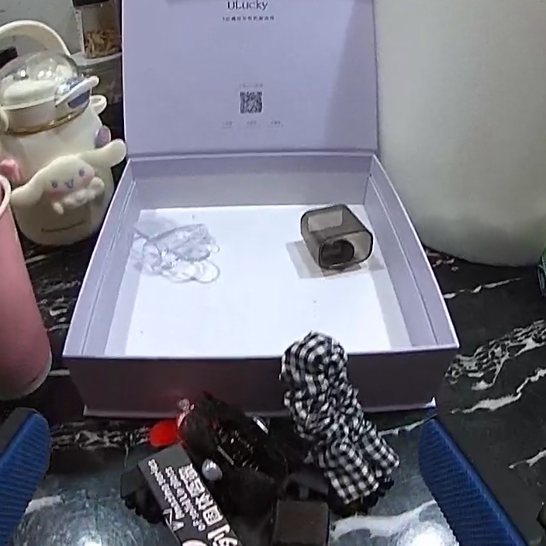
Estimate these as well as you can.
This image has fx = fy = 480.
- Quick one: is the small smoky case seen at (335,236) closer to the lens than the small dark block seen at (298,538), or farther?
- farther
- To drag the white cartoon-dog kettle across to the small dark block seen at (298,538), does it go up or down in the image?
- down
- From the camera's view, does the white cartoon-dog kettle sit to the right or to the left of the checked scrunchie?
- left
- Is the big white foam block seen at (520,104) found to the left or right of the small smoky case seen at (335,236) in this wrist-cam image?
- right
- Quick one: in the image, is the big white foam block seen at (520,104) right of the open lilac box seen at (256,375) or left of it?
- right
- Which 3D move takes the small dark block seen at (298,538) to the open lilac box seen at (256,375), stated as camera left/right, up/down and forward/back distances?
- 16 mm left, 63 mm up, 67 mm forward
